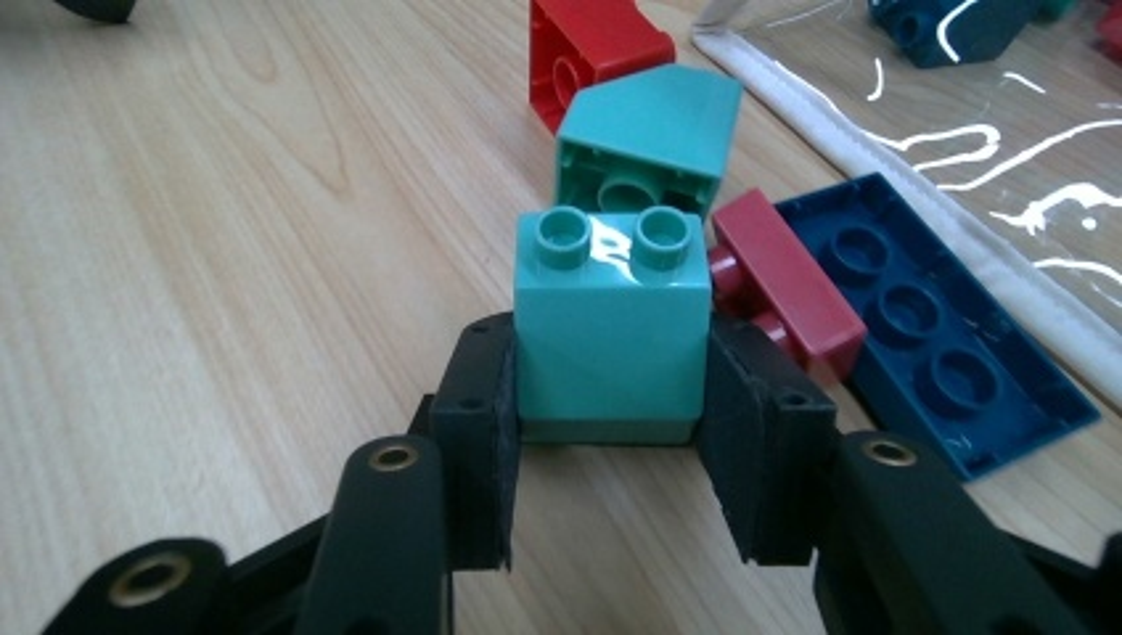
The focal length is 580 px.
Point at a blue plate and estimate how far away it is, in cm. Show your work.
Location: (927, 329)
Edge pixels: (788, 201), (1022, 453)
Size in pixels = √((1022 − 788)² + (453 − 201)²) = 344 px
True size ≈ 6.3 cm
Distance from the camera = focal length × true size ÷ size in pixels = 580 × 6.3 ÷ 344 = 10.6 cm
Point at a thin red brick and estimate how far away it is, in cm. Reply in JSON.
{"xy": [789, 284], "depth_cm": 9.7}
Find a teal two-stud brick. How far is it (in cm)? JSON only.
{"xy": [609, 329], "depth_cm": 8.3}
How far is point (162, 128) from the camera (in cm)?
14.6
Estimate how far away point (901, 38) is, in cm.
17.2
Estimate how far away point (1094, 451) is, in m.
0.114
